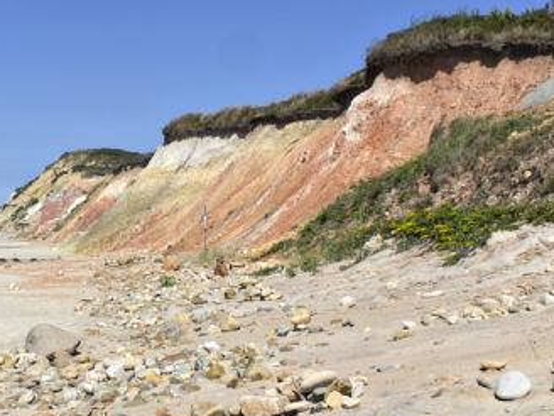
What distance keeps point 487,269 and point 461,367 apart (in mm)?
5410

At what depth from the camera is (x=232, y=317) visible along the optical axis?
1242 cm

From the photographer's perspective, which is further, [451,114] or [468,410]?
[451,114]

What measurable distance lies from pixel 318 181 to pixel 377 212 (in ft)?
22.8

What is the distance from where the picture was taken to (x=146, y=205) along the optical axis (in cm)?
4430

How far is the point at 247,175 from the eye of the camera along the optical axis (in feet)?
118

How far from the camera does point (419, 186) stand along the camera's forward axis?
19.4 meters

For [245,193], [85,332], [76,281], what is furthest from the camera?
[245,193]

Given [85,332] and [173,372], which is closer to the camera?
[173,372]

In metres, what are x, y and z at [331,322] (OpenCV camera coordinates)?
(0.71, 1.58, 10.68)

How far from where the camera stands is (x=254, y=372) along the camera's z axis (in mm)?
8202

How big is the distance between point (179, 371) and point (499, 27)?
66.7 feet

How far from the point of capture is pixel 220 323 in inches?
466

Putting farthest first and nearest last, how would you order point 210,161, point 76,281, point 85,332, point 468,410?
point 210,161 → point 76,281 → point 85,332 → point 468,410

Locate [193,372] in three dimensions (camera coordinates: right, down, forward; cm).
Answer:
(-102, 196, 893)

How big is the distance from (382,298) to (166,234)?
27.2 meters

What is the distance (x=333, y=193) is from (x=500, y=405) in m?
19.2

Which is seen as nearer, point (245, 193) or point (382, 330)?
point (382, 330)

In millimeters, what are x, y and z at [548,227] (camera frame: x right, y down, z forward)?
(4255, 293, 12867)

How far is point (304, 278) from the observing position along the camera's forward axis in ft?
52.9

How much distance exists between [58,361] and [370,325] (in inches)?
174

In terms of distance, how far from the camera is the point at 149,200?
44.6 meters

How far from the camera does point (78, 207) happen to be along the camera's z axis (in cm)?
7022
